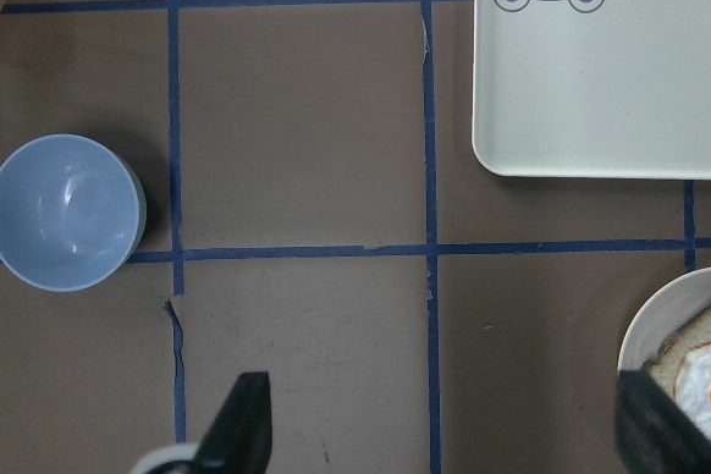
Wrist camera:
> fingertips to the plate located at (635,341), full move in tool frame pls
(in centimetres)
20.4 cm right, 12.6 cm down, 34.4 cm forward
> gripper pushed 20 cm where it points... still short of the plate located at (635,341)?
yes
